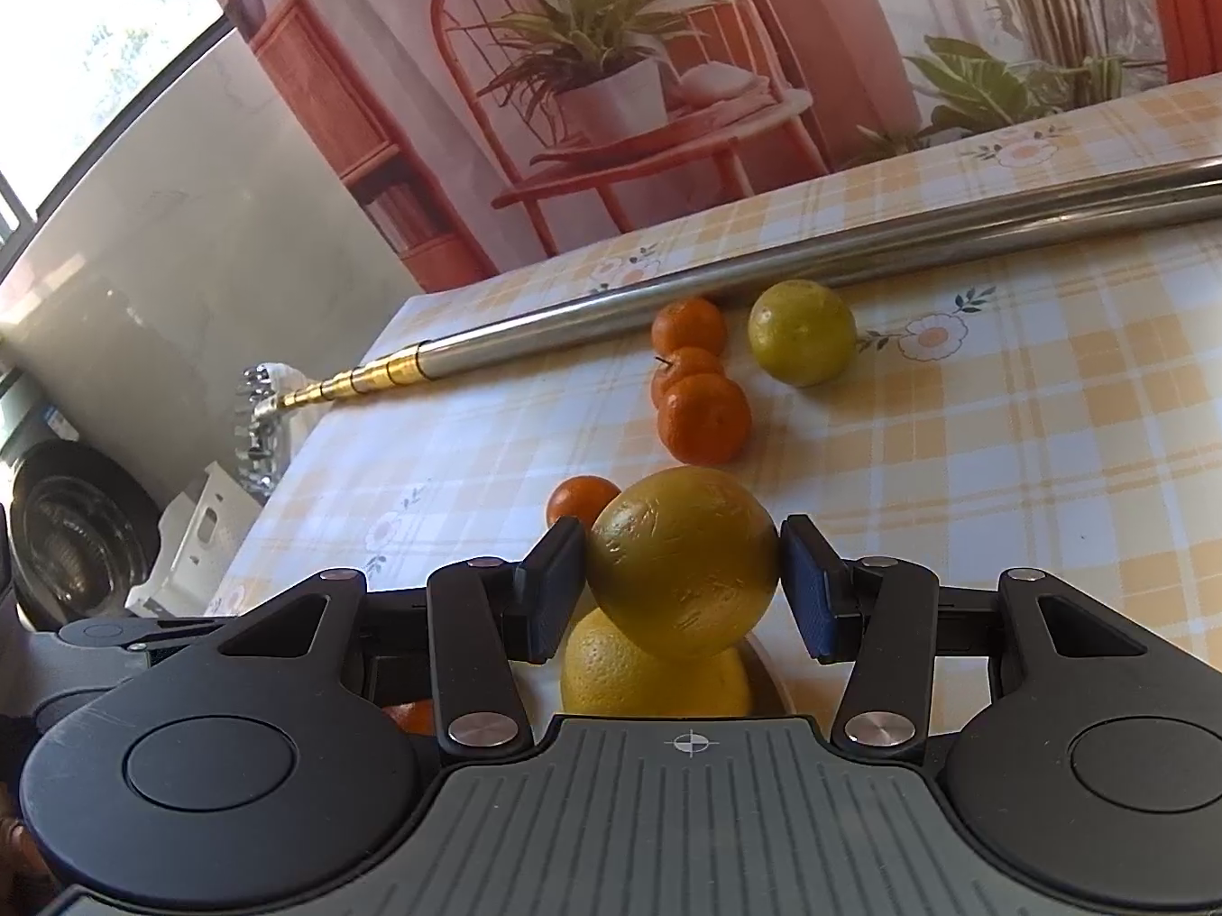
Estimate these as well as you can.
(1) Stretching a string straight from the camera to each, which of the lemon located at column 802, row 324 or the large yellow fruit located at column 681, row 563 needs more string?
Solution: the lemon
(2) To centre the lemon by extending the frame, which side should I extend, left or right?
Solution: right
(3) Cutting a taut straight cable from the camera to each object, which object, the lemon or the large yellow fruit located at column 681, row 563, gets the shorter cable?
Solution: the large yellow fruit
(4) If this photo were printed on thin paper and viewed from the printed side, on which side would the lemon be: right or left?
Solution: right
